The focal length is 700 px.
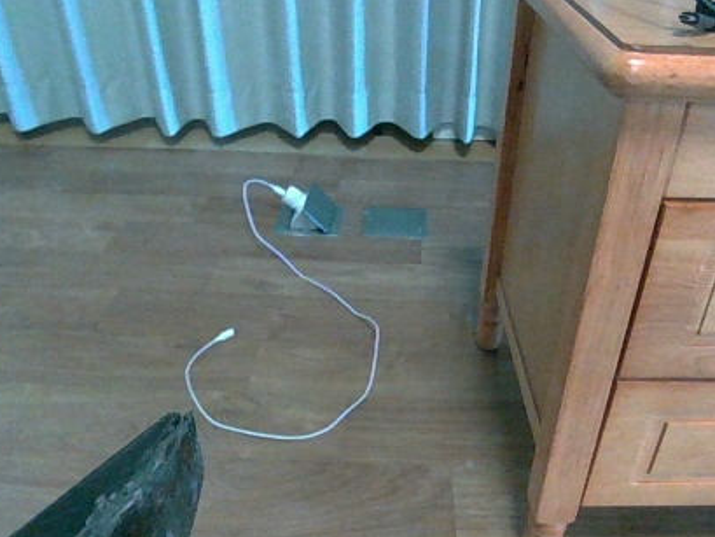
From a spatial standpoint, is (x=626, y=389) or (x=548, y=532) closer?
(x=626, y=389)

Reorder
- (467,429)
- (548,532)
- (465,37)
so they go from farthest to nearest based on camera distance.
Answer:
(465,37) > (467,429) > (548,532)

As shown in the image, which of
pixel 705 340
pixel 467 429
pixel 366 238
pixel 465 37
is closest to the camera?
pixel 705 340

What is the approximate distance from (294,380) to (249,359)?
0.264 ft

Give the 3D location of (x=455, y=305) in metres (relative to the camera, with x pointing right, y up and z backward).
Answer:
(0.154, -0.058, -1.089)

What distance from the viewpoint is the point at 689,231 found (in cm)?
44.8

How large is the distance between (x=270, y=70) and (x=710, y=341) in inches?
49.13

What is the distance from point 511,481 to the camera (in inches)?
30.62

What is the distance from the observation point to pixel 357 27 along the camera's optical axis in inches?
57.47

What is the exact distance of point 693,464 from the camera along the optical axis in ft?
1.857

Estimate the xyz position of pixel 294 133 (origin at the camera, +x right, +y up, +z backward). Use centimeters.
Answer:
(-14.0, 30.3, -161.0)

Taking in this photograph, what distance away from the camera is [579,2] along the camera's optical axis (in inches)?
19.40

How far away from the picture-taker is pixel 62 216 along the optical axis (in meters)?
1.360

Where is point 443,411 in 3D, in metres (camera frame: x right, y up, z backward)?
(0.110, -0.184, -0.883)

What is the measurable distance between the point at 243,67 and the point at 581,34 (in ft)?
3.991

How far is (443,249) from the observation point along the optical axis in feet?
4.075

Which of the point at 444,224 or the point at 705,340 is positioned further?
the point at 444,224

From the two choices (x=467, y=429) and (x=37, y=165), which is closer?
(x=467, y=429)

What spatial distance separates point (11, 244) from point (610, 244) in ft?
3.707

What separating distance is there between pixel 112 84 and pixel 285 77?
14.97 inches

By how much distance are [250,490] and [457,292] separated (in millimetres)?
485

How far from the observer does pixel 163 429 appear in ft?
0.304

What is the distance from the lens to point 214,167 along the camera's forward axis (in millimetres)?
1565
